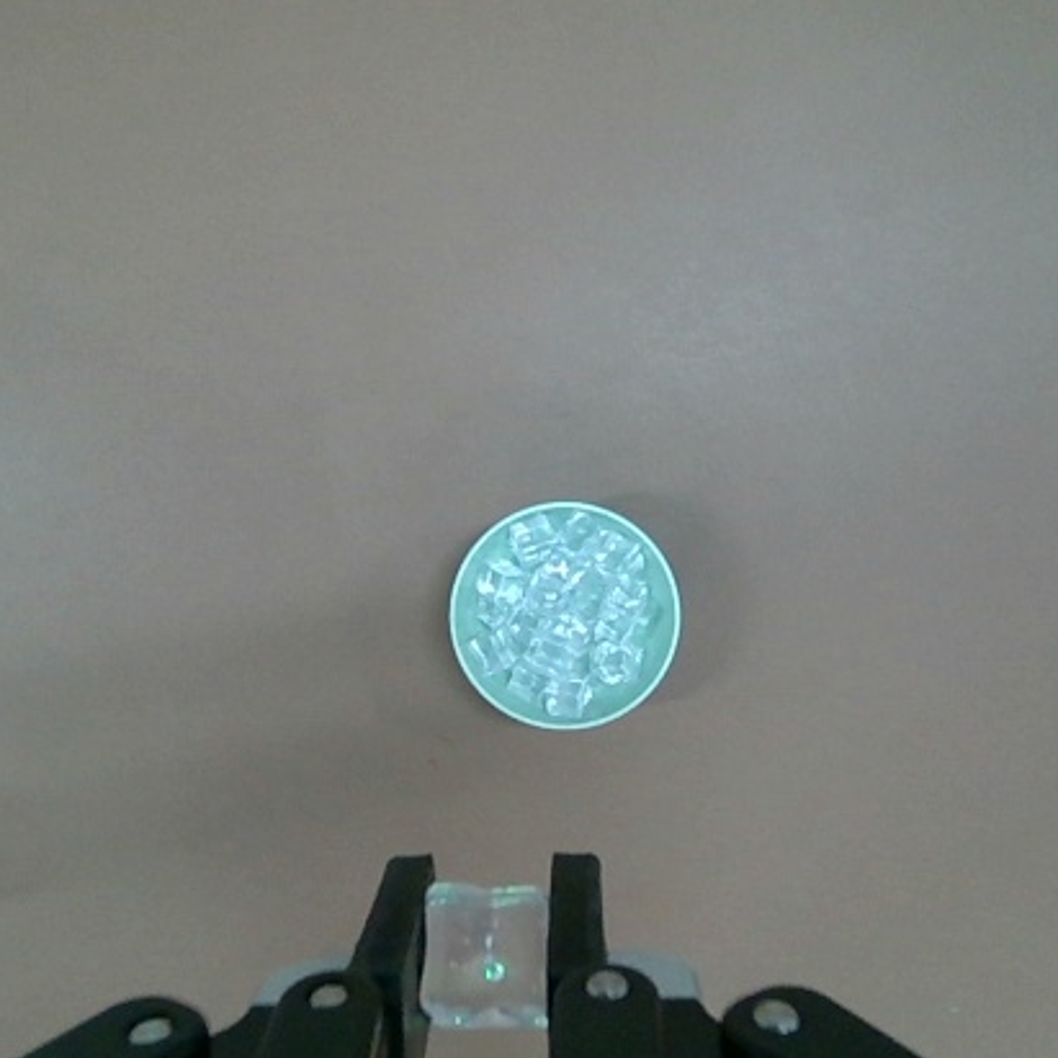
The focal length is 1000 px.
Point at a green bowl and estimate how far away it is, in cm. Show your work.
Position in the image: (616, 698)
Endpoints: (451, 616), (678, 616)
Size in pixels = 678 - 451 = 227 px
Actual size ≈ 13.2 cm
Distance from the camera = focal length · actual size / size in pixels = 1000 · 13.2 / 227 = 58.1 cm
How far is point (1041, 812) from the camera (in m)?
0.63
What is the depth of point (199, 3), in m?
0.59
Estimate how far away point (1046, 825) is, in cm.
63.5
